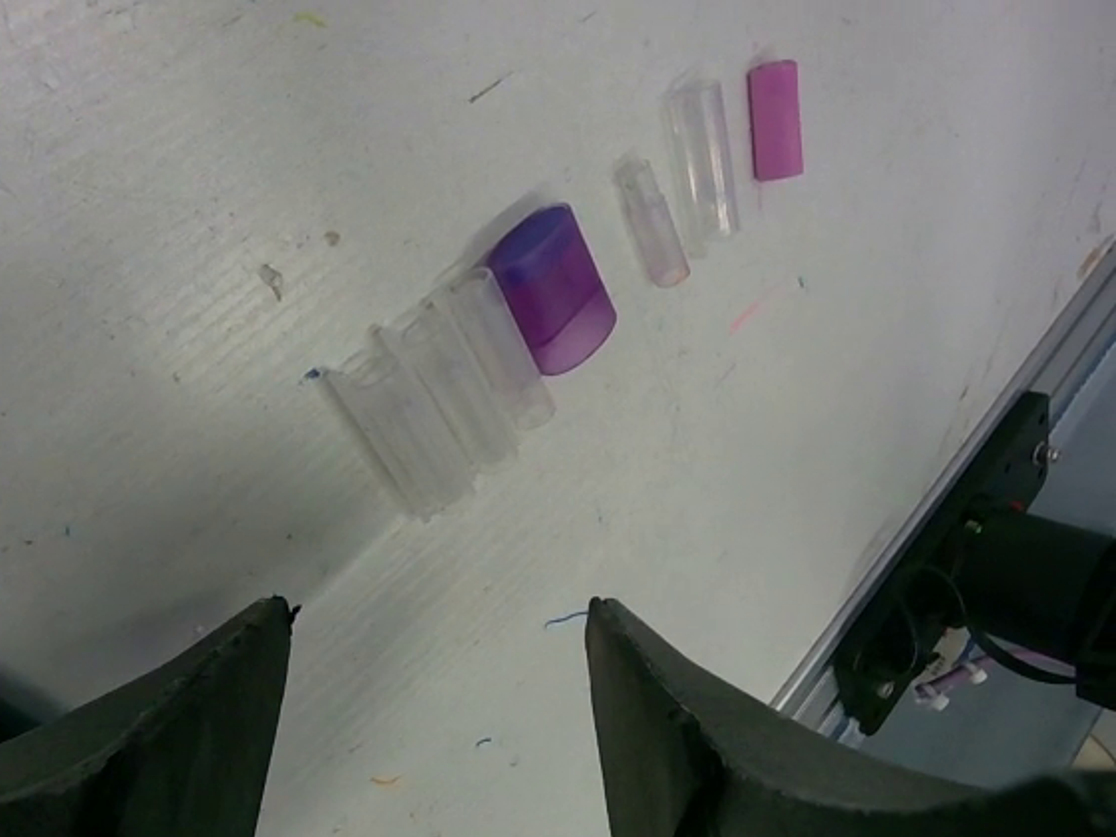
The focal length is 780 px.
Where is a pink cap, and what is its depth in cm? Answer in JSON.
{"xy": [772, 80], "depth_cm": 21.4}
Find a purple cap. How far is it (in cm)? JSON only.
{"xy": [544, 267], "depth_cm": 17.1}
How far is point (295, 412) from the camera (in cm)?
15.9
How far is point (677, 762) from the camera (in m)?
0.087
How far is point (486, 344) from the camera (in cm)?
17.7
